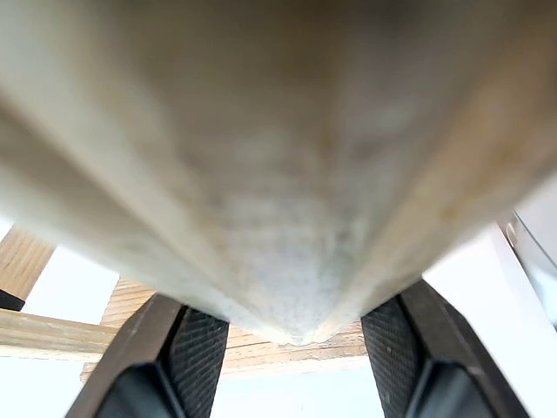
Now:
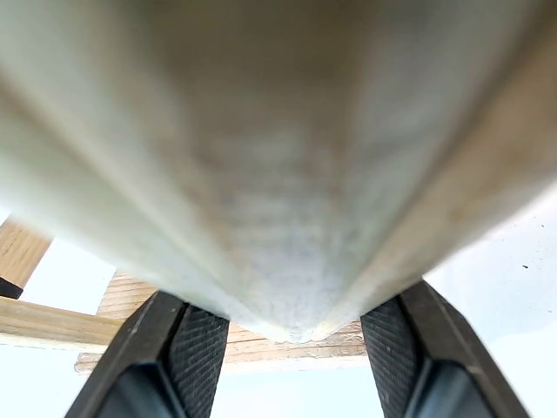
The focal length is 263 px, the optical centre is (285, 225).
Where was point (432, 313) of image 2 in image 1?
on the gripper
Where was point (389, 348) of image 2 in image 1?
on the gripper
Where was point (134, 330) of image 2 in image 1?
on the gripper
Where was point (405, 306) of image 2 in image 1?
on the gripper
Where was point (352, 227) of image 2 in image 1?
moved
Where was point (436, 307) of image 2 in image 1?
on the gripper
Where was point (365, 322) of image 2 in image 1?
on the gripper
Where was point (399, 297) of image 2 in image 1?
on the gripper
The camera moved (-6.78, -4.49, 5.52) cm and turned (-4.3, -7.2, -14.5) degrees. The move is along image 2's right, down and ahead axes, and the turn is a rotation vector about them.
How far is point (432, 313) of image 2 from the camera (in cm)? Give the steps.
Same point in image 1: it moves with the camera, so can't triangulate
Estimated depth ≈ 6.0 cm
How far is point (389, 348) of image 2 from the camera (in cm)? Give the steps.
Same point in image 1: it moves with the camera, so can't triangulate
Estimated depth ≈ 6.9 cm
